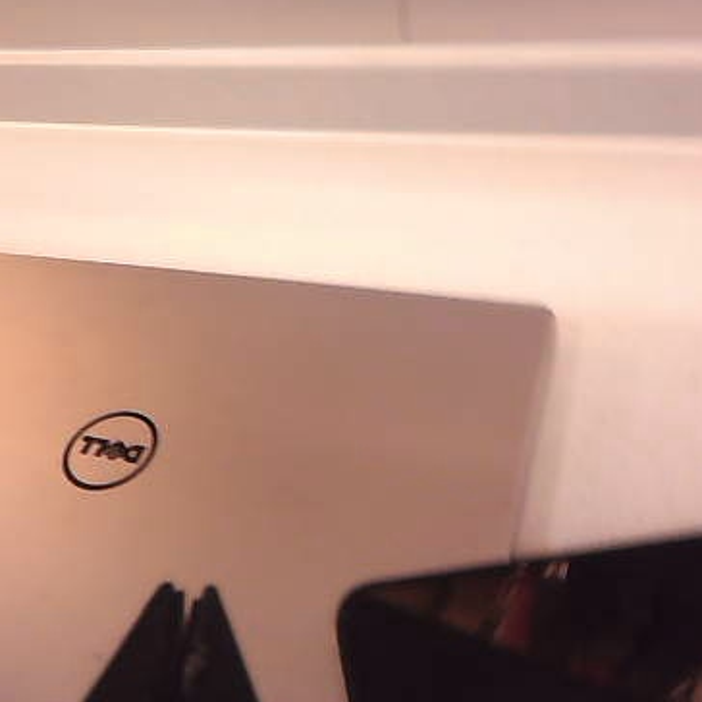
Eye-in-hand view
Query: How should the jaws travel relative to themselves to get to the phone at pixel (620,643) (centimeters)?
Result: 11.4 cm to the right / 15.6 cm down / 11.4 cm forward
